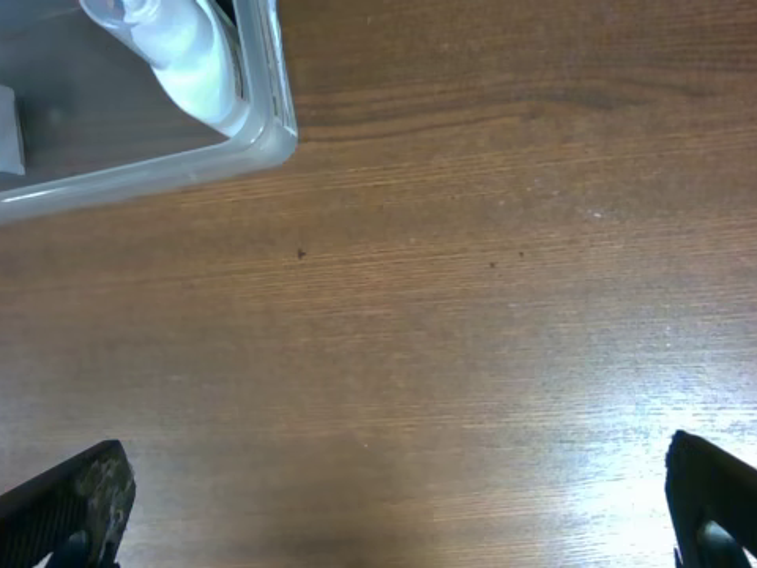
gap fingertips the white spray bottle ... 0.176 m
